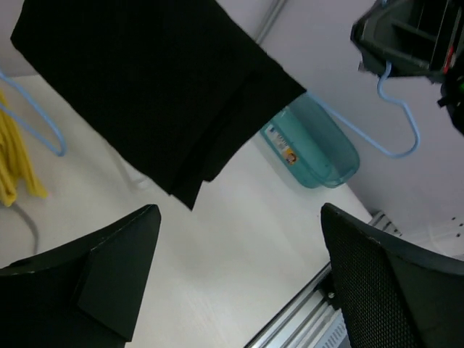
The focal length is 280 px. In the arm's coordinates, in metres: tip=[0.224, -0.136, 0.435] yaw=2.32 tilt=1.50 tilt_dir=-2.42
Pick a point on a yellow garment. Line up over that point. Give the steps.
Yellow garment: pixel (15, 163)
Going straight down, the gripper lands at: (127, 322)
Error right in the image ~ -0.210 m
Error up in the image ~ 0.171 m
Image right, in the arm's axes = (cos(yaw), sin(yaw)) = (cos(2.32), sin(2.32)) = (-0.681, 0.732)
Image up, in the arm's axes = (-sin(yaw), cos(yaw)) = (-0.732, -0.681)
Move = error right * image right + error up * image up = -0.210 * (-0.681, 0.732) + 0.171 * (-0.732, -0.681) = (0.018, -0.270) m
New position = tip + move = (0.224, -0.136) + (0.018, -0.270) = (0.242, -0.406) m
Length of the move = sqrt(0.018**2 + (-0.270)**2) = 0.271 m
Lined up already (within 0.02 m)? 0.271 >= 0.02, so no
